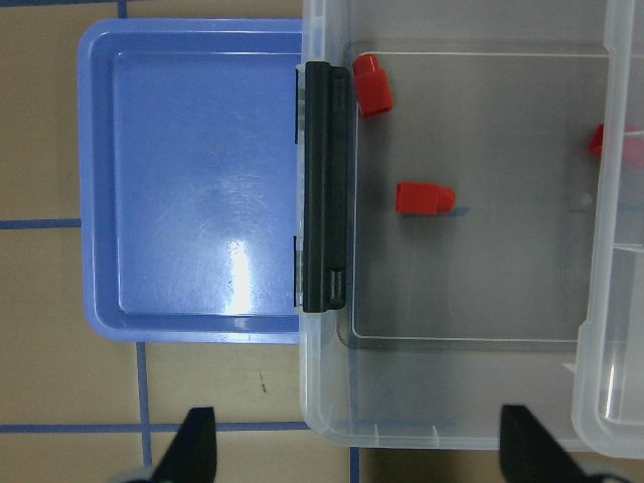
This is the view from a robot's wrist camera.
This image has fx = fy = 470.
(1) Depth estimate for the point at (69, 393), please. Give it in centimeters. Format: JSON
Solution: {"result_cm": 52.8}
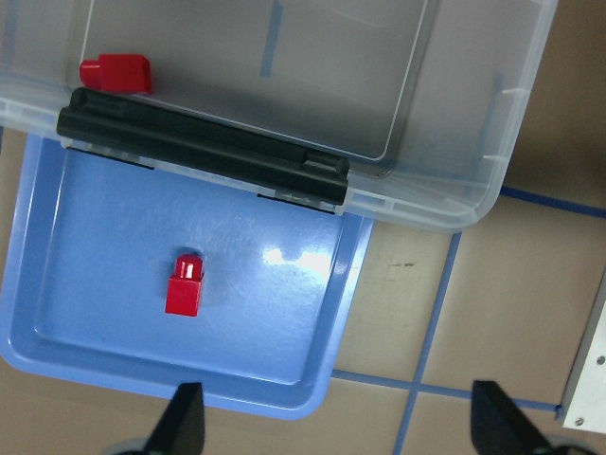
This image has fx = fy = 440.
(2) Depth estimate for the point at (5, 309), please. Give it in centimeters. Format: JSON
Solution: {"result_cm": 41.8}
